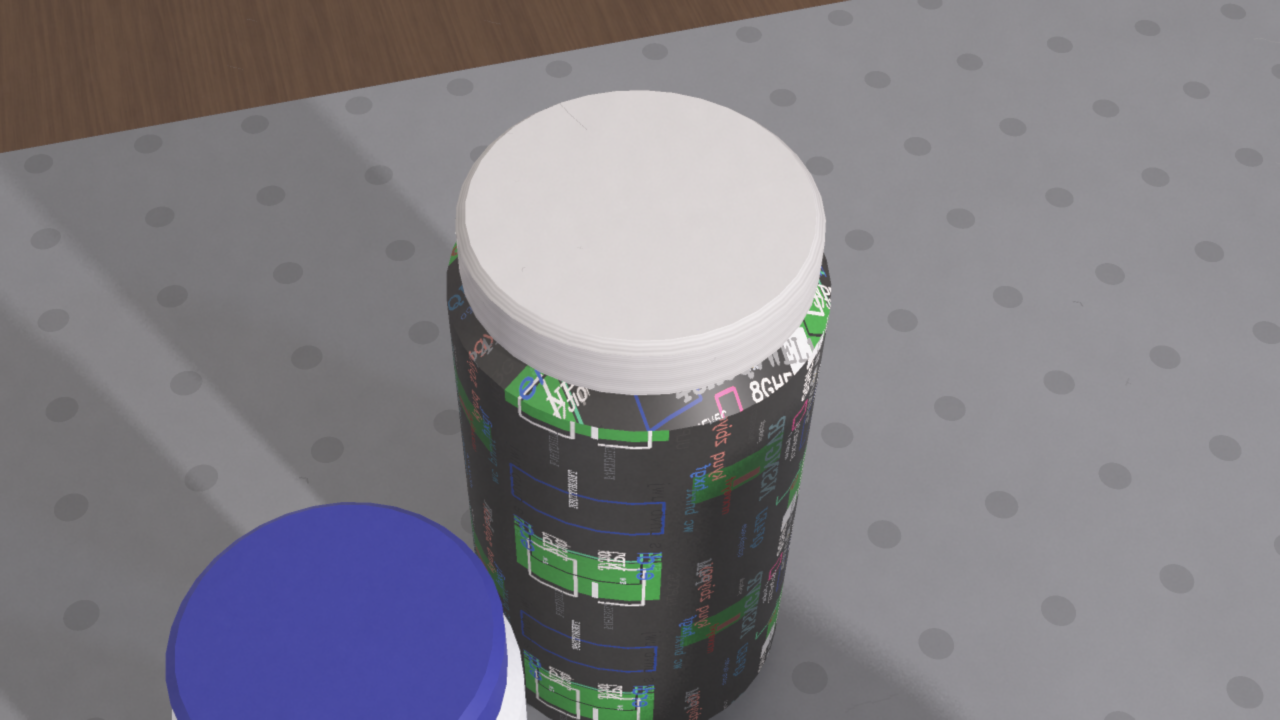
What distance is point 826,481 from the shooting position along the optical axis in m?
0.448

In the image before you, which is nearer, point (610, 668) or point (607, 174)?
point (607, 174)

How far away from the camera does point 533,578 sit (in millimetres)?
346

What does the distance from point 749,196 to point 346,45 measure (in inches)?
51.21

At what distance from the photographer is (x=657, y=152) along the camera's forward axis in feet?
1.025

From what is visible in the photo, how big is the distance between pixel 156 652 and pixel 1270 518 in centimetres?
30.3

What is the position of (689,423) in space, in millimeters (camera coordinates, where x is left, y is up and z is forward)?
(-9, -12, 295)

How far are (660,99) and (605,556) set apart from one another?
0.308 ft

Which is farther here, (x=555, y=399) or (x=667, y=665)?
(x=667, y=665)

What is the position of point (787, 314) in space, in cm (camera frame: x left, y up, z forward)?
(-2.7, 0.8, 29.2)

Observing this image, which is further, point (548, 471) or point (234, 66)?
point (234, 66)

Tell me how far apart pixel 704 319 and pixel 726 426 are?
0.025m

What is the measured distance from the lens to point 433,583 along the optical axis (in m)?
0.287

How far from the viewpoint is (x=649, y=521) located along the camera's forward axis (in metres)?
0.317

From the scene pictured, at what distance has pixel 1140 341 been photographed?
0.484 m

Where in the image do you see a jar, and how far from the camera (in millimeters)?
(637,394), 290 millimeters

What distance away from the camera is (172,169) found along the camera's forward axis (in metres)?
0.522

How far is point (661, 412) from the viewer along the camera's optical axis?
294 mm
